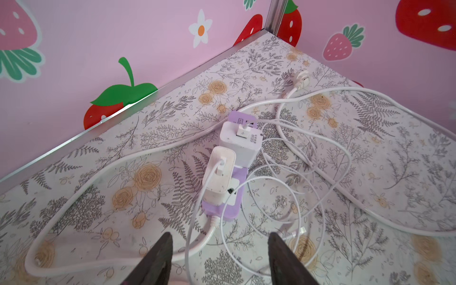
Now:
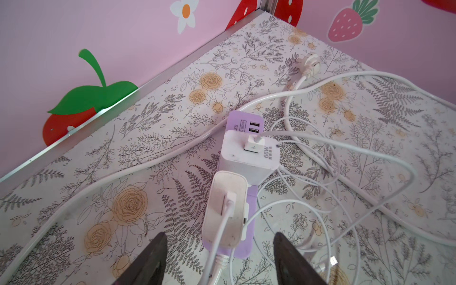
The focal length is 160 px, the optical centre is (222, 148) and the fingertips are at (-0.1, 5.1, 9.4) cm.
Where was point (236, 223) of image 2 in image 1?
[225, 178]
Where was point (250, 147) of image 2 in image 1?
[240, 133]
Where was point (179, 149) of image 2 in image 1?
[188, 138]
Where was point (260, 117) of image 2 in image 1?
[255, 118]
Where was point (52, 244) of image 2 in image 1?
[89, 199]
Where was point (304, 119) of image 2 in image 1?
[293, 123]
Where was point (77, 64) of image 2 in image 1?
[114, 67]
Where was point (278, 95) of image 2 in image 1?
[272, 102]
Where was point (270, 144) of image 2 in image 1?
[256, 133]
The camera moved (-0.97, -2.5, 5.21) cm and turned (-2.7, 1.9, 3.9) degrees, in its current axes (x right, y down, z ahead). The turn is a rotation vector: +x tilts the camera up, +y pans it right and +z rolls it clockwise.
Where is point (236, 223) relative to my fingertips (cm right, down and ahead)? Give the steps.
Match in image 1: (225, 178)
Lens distortion: small
With the camera's turn undone = (225, 178) rotated by (2.7, -1.9, -3.9) degrees = (221, 170)
Parallax in y = 170 - 223 = -53 px
Pixels from centre = 170 - 148 = 22 px
Depth = (focal length × move down - pixels from centre × move ahead) / parallax = (160 × (-2.5) - 22 × 5.21) / (-53) = (-400 - 114.62) / (-53) = -514.62 / (-53) = 9.7 cm
Right of the camera ≈ 0.9 cm
Down from the camera ≈ 4.3 cm
From the fingertips = (right, down, depth) - fingertips = (0.9, 4.3, 9.7) - (-0.1, 5.1, 9.4) = (1.0, -0.8, 0.3) cm
Between the fingers? maybe
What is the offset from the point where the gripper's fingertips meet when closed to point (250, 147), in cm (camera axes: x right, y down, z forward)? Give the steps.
Match in image 1: (240, 133)
Lens distortion: small, but non-square pixels can throw off triangulation
Depth ≈ 13.5 cm
Right of the camera = (x - centre x) × depth / focal length = (250 - 222) × 13.5 / 160 = 2.4 cm
Down from the camera = (y - centre y) × depth / focal length = (147 - 148) × 13.5 / 160 = -0.1 cm
From the fingertips = (right, down, depth) - fingertips = (2.4, -0.1, 13.5) - (-0.1, 5.1, 9.4) = (2.5, -5.2, 4.1) cm
Between the fingers? no
